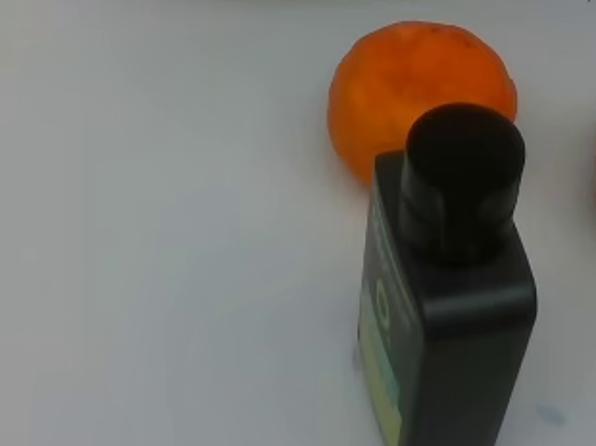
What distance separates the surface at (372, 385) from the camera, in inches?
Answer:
16
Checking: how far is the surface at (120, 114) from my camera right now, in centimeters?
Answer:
49
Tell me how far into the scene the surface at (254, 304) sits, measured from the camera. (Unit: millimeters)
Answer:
440
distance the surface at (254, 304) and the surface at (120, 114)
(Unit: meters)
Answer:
0.11
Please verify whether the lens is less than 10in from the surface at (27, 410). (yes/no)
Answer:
No.
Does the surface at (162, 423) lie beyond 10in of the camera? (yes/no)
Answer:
Yes.
